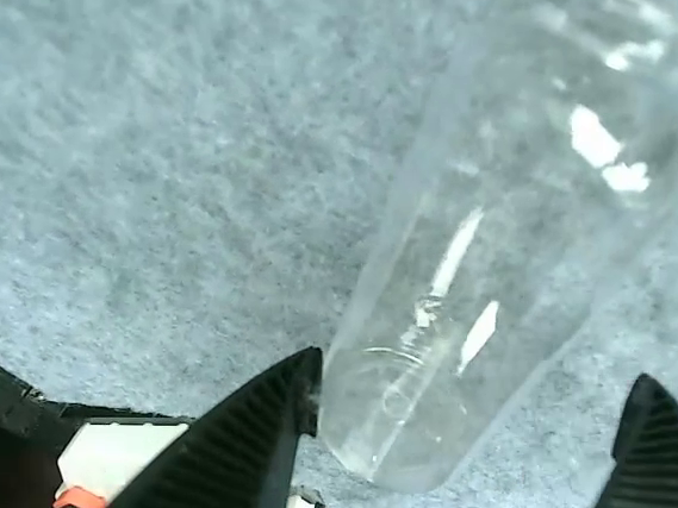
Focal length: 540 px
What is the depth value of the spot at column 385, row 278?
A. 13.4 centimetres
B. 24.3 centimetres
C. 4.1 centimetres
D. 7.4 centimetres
A
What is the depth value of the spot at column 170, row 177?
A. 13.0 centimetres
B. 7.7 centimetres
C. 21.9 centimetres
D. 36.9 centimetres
A
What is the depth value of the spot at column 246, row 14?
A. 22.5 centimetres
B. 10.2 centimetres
B
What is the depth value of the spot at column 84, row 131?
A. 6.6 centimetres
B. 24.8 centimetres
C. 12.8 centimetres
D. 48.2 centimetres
C
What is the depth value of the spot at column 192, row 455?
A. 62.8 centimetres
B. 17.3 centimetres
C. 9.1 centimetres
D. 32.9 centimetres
C
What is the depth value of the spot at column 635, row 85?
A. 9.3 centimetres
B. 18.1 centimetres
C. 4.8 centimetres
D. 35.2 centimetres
A
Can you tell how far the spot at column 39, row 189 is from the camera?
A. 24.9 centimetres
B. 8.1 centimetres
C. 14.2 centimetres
C
